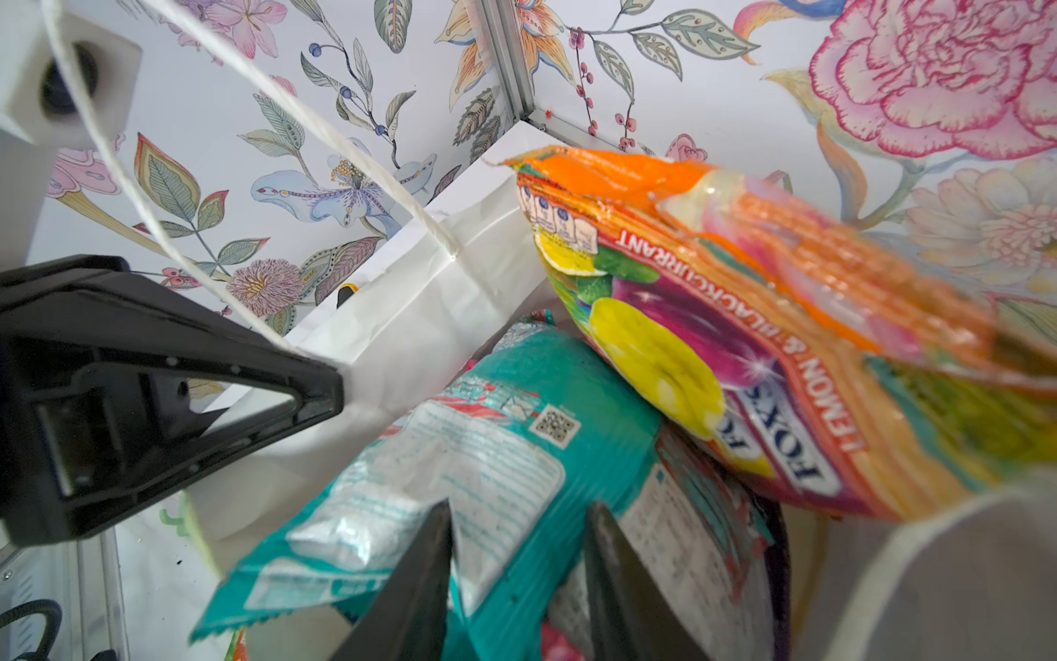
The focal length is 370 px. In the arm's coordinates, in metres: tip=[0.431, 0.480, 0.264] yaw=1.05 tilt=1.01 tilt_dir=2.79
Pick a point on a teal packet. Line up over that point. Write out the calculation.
Teal packet: pixel (514, 435)
Going straight down, the gripper lands at: (510, 524)
Gap right in the picture ≈ 0.001 m
Gap up in the picture ≈ 0.021 m
Picture right, in the arm's axes = (cos(yaw), sin(yaw)) = (cos(1.05), sin(1.05)) = (0.498, 0.867)
Picture up, in the arm's axes = (-sin(yaw), cos(yaw)) = (-0.867, 0.498)
Move = gap right × picture right + gap up × picture up = 0.001 × (0.498, 0.867) + 0.021 × (-0.867, 0.498) = (-0.018, 0.011) m
Target = tip + move = (0.431, 0.480) + (-0.018, 0.011) = (0.413, 0.491) m
Distance to move = √((-0.018)² + 0.011²) = 0.021 m
Lined up before the move (within 0.02 m)? 0.021 ≥ 0.02, so no
